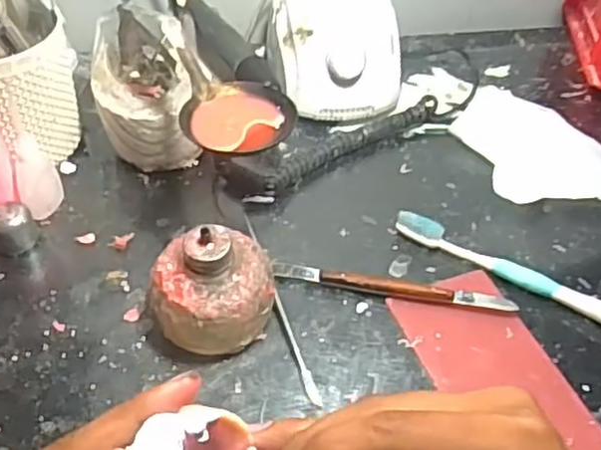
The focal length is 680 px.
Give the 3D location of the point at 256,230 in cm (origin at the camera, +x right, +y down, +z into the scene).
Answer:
(-3.2, 0.4, 49.8)

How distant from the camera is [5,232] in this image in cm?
46.2

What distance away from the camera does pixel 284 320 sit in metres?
0.442

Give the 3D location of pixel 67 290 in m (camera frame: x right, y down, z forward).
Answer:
(-0.157, 0.044, 0.453)

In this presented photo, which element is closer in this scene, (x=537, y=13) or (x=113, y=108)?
(x=113, y=108)

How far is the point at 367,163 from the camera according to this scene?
21.67 inches

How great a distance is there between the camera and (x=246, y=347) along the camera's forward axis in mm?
429

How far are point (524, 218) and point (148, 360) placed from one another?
0.958 ft

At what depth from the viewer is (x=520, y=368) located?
0.423 m

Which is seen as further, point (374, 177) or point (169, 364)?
point (374, 177)

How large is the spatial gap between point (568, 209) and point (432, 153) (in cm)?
11.2

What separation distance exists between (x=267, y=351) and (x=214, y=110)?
0.513 ft

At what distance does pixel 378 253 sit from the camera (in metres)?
0.490

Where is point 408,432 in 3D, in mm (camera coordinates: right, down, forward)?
(37, 72, 239)

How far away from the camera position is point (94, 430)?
0.813 ft

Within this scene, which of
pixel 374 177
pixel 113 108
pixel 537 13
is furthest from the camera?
pixel 537 13

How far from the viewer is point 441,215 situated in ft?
1.690

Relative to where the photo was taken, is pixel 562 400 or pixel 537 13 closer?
pixel 562 400

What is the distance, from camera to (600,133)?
22.85 inches

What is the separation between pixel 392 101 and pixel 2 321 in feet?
1.145

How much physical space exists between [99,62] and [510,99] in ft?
1.113

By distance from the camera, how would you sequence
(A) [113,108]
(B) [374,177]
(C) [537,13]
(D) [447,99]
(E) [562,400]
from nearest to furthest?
(E) [562,400] < (A) [113,108] < (B) [374,177] < (D) [447,99] < (C) [537,13]

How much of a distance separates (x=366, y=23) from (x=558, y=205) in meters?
0.210
